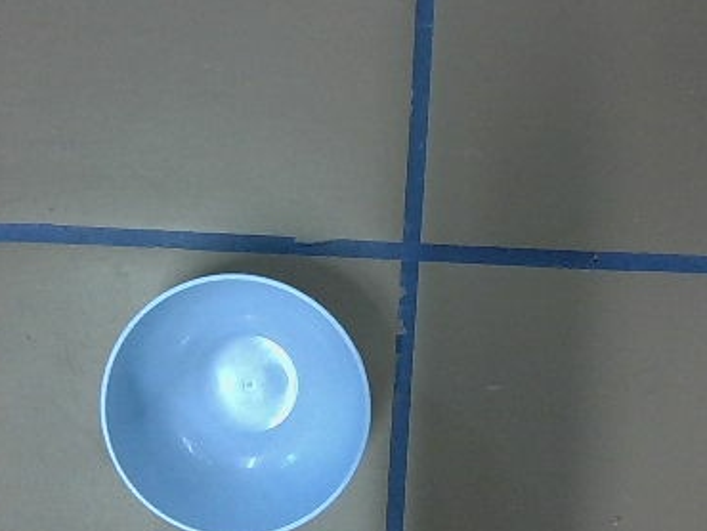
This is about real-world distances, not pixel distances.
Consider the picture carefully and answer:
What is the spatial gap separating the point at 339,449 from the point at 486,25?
0.241 meters

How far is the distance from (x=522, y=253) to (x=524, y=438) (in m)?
0.106

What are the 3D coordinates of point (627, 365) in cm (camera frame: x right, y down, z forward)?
(15.4, 5.7, 49.7)

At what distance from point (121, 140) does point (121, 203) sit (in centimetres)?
3.5

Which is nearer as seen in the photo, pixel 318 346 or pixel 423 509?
pixel 318 346

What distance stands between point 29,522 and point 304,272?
0.716ft

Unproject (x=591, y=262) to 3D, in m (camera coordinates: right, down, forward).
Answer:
(0.132, -0.002, 0.491)

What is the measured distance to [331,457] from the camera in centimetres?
47.2

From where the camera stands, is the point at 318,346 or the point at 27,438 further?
the point at 27,438

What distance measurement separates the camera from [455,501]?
1.670ft

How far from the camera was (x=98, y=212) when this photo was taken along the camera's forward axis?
19.55 inches

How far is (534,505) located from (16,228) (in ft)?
1.092

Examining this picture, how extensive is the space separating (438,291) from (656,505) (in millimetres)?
176

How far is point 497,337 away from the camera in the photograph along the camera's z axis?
19.61 inches

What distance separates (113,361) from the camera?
1.478 feet

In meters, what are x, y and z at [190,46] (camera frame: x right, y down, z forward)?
(-0.089, -0.119, 0.485)

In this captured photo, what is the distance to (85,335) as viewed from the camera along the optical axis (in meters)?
0.505

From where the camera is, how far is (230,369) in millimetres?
500

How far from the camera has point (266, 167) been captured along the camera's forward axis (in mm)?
492

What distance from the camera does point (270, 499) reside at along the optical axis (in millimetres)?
479

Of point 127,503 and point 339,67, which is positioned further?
point 127,503
